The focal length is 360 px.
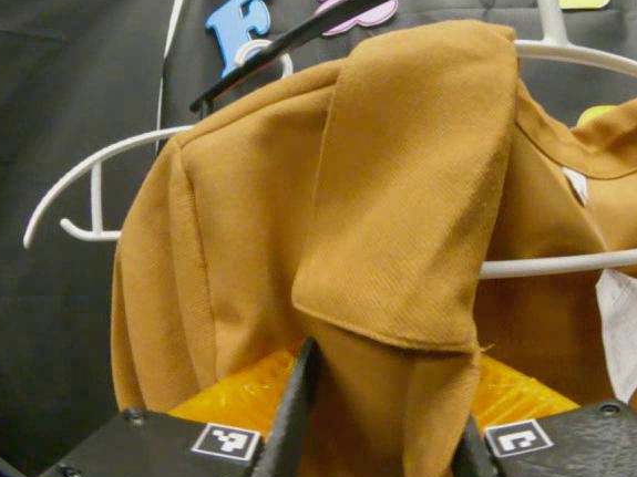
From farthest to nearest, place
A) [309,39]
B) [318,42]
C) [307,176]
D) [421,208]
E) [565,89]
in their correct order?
[318,42] → [565,89] → [309,39] → [307,176] → [421,208]

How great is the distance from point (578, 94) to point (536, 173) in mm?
616

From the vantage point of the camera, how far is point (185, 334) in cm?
11.6

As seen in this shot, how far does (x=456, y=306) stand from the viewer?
0.077 m

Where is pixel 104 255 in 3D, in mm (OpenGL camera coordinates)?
(-537, -68, -779)

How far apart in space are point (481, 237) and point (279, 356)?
0.257ft

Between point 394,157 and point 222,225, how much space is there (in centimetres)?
5.6

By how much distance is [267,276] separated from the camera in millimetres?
109

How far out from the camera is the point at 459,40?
0.085 m

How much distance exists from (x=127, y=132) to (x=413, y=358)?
944mm

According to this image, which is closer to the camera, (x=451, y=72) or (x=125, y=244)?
(x=451, y=72)

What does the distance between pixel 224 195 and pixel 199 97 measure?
36.8 cm

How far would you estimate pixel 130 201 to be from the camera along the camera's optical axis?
0.825 m

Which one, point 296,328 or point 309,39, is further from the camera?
point 309,39

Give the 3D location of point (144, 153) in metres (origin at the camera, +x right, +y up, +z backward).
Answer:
(-0.468, 0.231, -0.843)

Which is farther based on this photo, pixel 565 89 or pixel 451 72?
pixel 565 89

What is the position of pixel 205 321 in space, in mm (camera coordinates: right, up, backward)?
(-37, -31, -110)

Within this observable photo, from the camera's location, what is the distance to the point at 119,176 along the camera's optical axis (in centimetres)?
79.7

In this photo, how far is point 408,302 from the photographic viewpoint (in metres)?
0.079

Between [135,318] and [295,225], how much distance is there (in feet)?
0.249

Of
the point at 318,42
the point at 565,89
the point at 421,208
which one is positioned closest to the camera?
the point at 421,208

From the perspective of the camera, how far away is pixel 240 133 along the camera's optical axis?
105 mm

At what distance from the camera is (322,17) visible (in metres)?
0.192
